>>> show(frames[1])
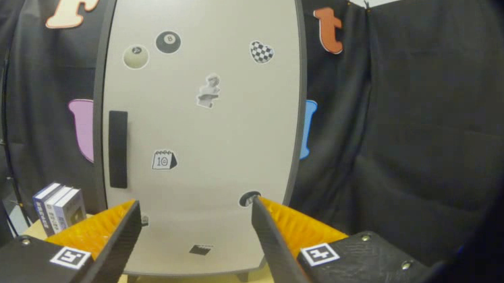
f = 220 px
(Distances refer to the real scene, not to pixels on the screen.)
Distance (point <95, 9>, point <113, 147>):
0.666 m.
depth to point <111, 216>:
0.106 m.
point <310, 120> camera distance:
0.954 m.
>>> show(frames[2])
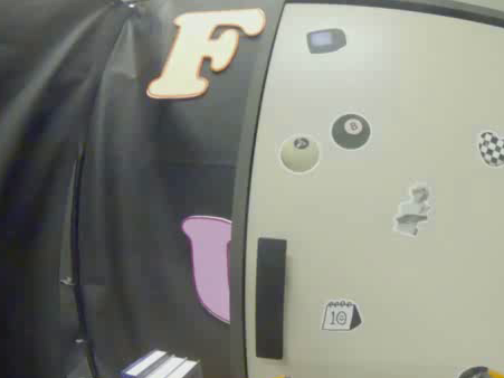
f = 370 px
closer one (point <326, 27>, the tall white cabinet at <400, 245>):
The tall white cabinet at <400, 245>.
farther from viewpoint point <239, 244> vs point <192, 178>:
Point <192, 178>.
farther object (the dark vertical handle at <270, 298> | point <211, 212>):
Point <211, 212>.
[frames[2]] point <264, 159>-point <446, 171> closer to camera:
Point <446, 171>.
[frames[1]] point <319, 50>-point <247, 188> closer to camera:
Point <247, 188>.
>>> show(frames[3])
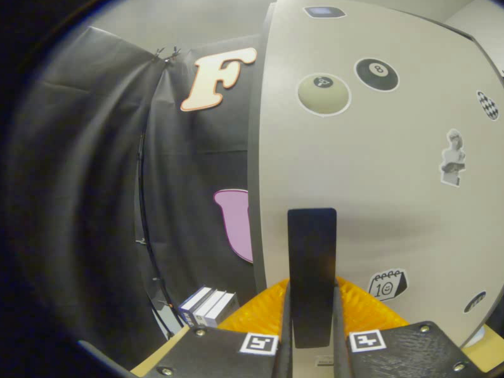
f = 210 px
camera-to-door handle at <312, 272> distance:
0.127 m.
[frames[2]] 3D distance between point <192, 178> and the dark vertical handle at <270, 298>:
0.553 m.
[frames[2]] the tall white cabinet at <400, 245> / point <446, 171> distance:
0.101 m.
